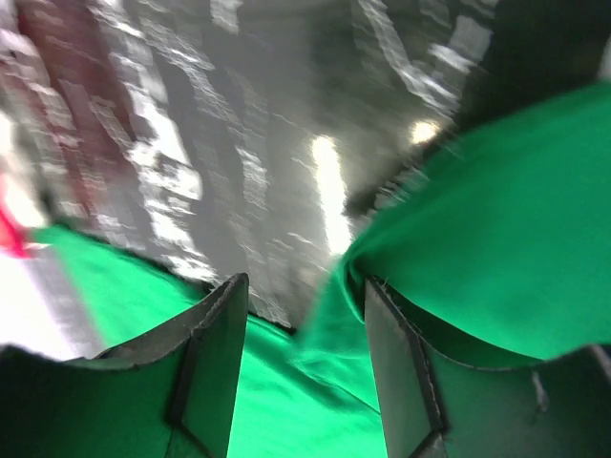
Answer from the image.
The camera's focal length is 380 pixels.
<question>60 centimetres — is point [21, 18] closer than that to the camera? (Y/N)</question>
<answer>Y</answer>
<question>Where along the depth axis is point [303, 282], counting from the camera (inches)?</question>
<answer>7.4 inches</answer>
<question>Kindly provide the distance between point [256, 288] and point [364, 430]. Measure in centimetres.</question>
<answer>9.9 centimetres</answer>
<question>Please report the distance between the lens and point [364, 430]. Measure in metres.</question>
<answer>0.205 metres</answer>
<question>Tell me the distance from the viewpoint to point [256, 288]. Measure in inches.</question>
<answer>8.5 inches</answer>
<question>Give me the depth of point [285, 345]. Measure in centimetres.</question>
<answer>21.6 centimetres</answer>
